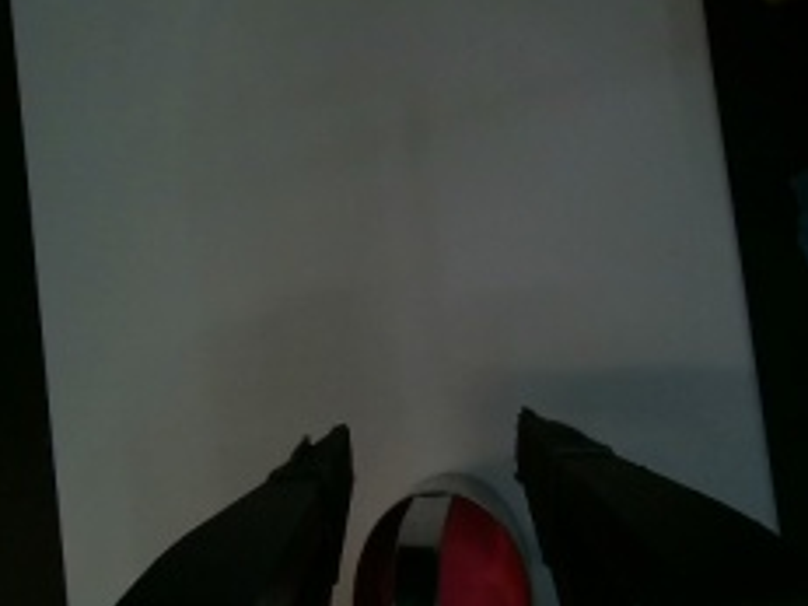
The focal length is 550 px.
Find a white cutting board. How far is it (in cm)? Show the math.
Pixel: (410, 194)
Endpoints: (54, 406), (747, 341)
Span in pixels = √((747 − 54)² + (406 − 341)²) = 696 px
Actual span ≈ 27.2 cm
Depth = focal length × actual span / span in pixels = 550 × 27.2 / 696 = 21.5 cm
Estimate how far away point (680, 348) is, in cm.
19.0
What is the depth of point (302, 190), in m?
0.216
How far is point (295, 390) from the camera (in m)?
0.214
